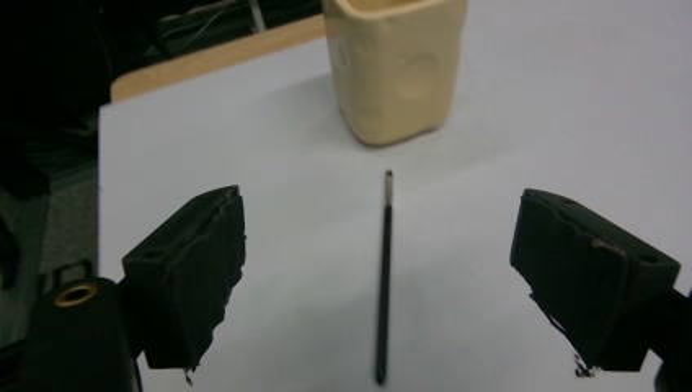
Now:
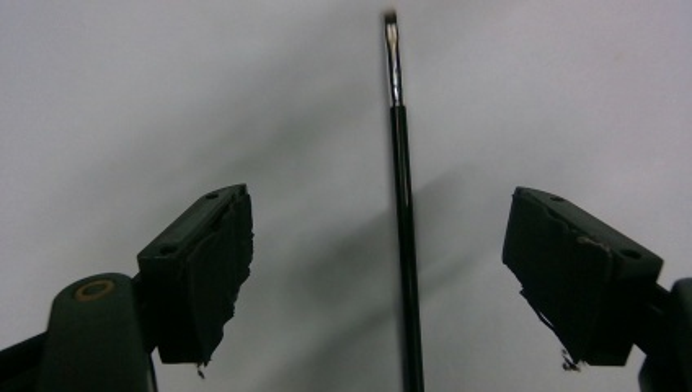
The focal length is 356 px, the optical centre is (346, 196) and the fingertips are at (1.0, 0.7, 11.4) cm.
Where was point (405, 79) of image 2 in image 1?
[395, 197]
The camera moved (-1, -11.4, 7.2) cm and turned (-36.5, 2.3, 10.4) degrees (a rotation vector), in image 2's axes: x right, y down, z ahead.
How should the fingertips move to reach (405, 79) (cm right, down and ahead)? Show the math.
Match in image 1: (395, 197)
Lens distortion: small
Corrected for the turn = (395, 197) rotated by (36.5, -2.3, -10.4) degrees = (365, -75)
Disparity in y = -75 - 79 = -154 px
Pixels from centre = -75 - 196 = -271 px
Depth = (focal length × move down - pixels from centre × move ahead) / disparity = (356 × (-11.4) - (-271) × 7.2) / (-154) = (-4058.4 - (-1951.2)) / (-154) = -2107.2 / (-154) = 13.7 cm
Right of the camera = (x - centre x) × depth / focal length = (405 - 346) × 13.7 / 356 = 2.3 cm
Down from the camera = (y - centre y) × depth / focal length = (79 - 196) × 13.7 / 356 = -4.5 cm
From the fingertips = (right, down, depth) - fingertips = (2.3, -4.5, 13.7) - (1.0, 0.7, 11.4) = (1.3, -5.2, 2.3) cm
Is that point where the fingertips would close? no
